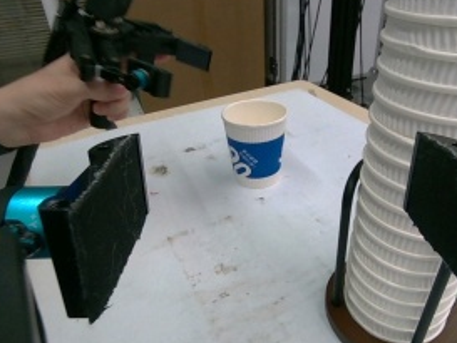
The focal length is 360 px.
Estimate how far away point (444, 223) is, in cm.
9.1
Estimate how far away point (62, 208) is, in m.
0.070
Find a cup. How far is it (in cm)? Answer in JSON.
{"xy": [253, 112], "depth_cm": 45.8}
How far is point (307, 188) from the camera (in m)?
0.453
